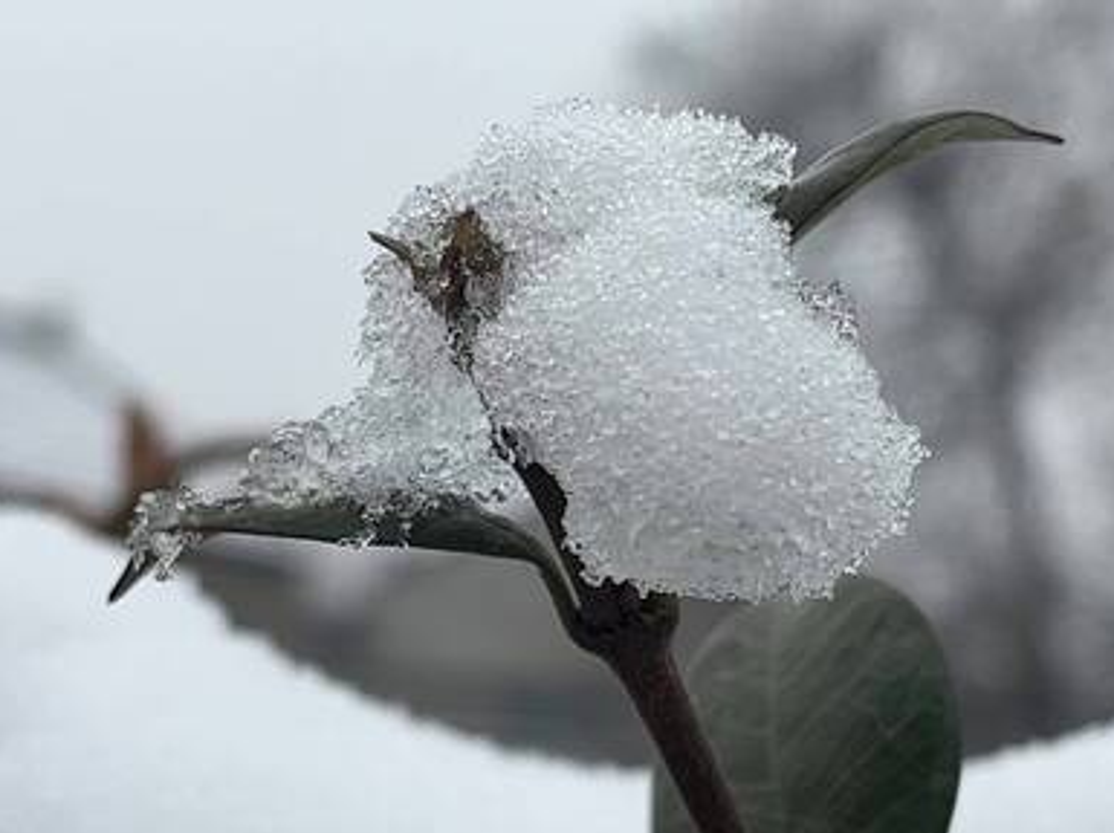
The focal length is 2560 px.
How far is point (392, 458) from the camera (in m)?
0.193
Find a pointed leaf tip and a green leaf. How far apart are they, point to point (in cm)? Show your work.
Pointed leaf tip: at (886, 157), depth ≈ 20.1 cm
Green leaf: at (357, 527), depth ≈ 19.0 cm
Difference in the image plane ≈ 5.0 cm
Depth difference = 20.1 − 19.0 = 1.1 cm
Distance = √(difference in the image plane² + depth difference²) = √(5.0² + 1.1²) = 5.1 cm
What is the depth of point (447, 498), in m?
0.195
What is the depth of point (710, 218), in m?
0.197
